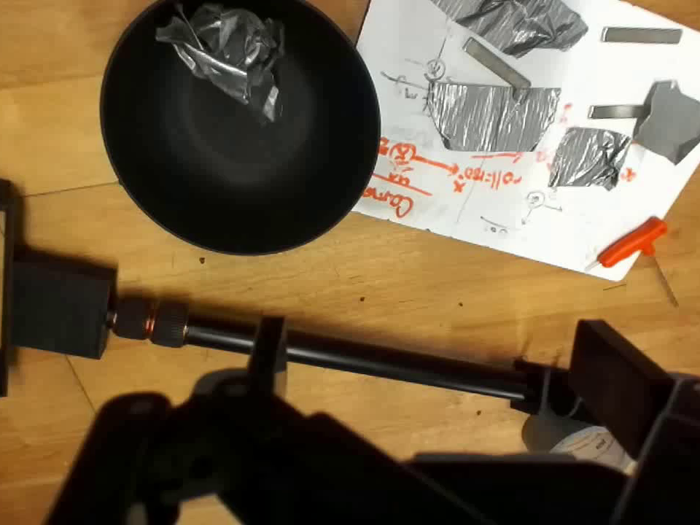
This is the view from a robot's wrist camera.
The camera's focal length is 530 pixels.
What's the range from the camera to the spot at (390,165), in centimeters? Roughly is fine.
Approx. 42 cm.
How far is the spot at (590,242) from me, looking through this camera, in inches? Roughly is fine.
Approx. 19 in.
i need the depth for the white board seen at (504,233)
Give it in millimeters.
Approx. 461 mm.
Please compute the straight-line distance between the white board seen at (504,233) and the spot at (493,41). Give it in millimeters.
Approx. 156 mm.
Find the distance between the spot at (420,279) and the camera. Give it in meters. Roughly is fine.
Approx. 0.48 m.
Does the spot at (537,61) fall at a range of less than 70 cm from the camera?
Yep.
